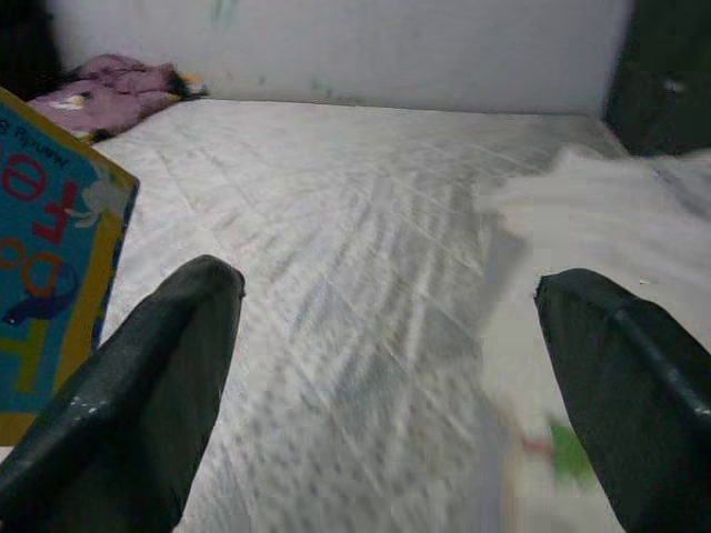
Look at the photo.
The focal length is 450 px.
Question: What's the distance from my viewpoint to the spot at [422, 462]?
Answer: ~0.396 meters.

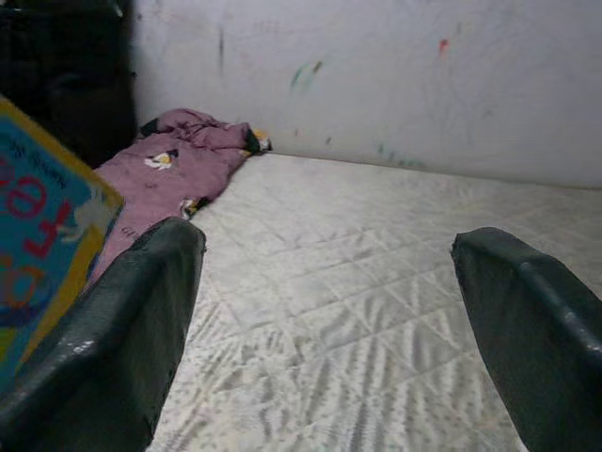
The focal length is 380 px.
Question: What's the distance from my viewpoint to the spot at [245, 179]?
Answer: ~1.239 meters.

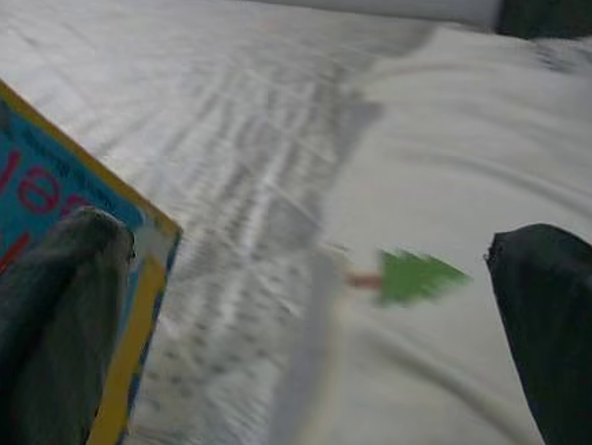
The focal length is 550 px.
Question: What's the distance from my viewpoint to the spot at [575, 352]?
Answer: ~0.079 meters.

